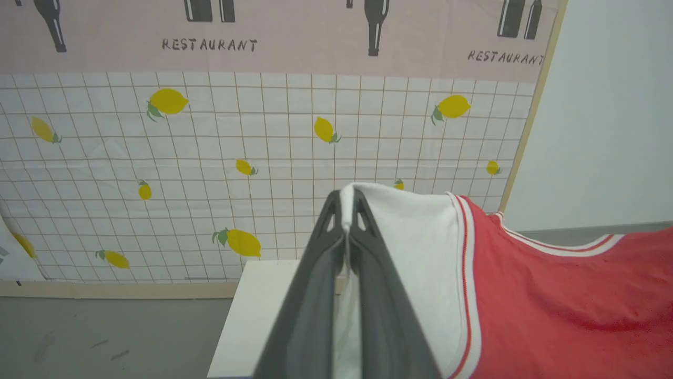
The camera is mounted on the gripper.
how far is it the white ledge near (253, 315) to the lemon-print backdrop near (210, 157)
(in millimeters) 353mm.
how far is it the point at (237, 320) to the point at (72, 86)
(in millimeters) 567mm.
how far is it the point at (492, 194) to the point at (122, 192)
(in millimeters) 902mm.
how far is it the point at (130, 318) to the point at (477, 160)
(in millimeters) 1006mm.
